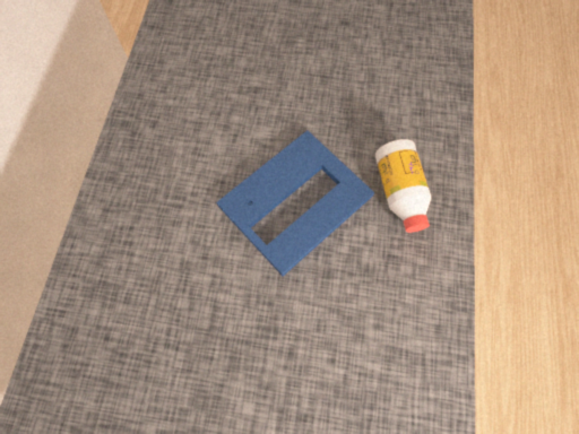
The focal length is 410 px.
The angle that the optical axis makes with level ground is 69°.
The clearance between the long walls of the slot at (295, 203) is 1.4 inches.
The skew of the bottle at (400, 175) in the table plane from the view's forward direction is 11°.
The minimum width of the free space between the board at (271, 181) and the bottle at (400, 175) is 0.5 inches.
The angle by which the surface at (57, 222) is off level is 90°.
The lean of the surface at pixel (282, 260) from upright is 90°.
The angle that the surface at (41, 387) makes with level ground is 0°.
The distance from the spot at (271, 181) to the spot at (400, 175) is 6.8 inches.
